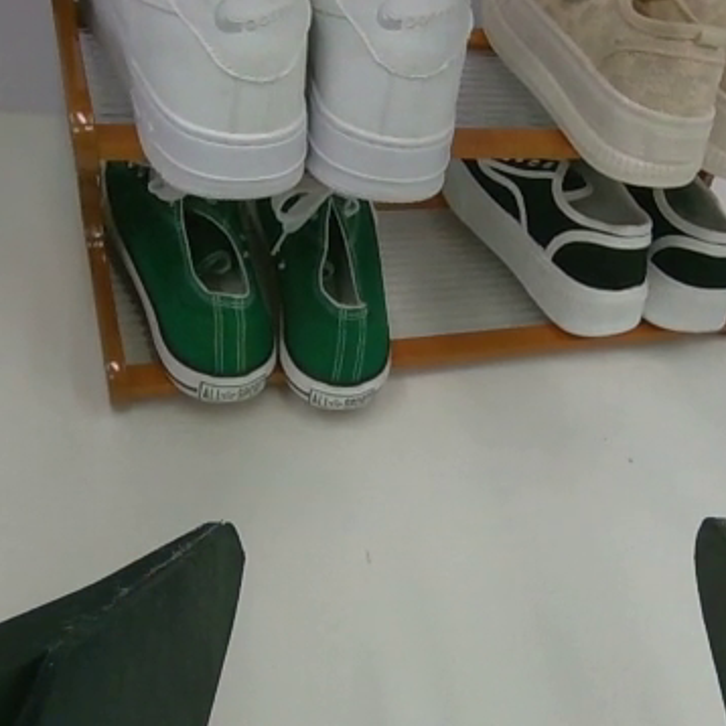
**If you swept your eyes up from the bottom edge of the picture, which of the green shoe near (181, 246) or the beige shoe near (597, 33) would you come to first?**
the green shoe

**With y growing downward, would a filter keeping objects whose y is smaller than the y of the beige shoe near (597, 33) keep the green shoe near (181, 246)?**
no

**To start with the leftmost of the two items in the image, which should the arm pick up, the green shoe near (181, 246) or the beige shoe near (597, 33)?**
the green shoe

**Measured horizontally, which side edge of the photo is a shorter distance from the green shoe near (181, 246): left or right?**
left

